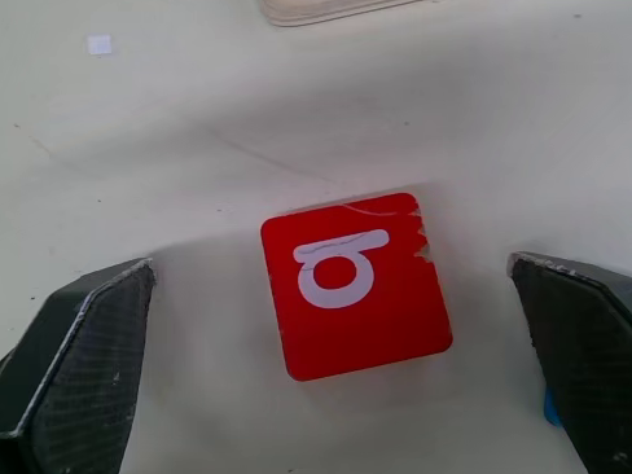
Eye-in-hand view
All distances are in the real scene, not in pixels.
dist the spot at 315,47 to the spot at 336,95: 1.2 centimetres
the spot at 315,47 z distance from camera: 11.5 centimetres
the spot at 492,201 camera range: 11.1 centimetres
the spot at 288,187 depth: 11.1 centimetres
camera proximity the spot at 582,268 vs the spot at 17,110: The spot at 582,268
